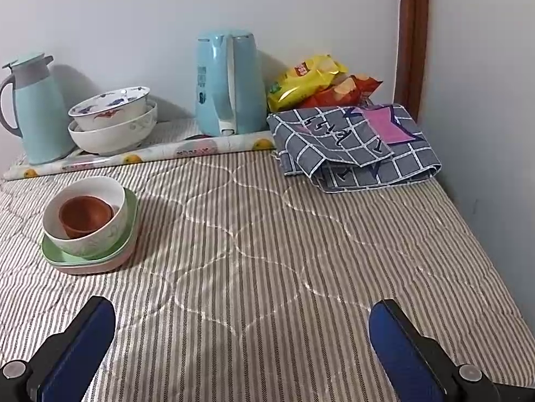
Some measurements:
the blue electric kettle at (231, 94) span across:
0.123 m
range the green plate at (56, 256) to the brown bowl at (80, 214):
0.066 m
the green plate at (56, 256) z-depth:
0.390 m
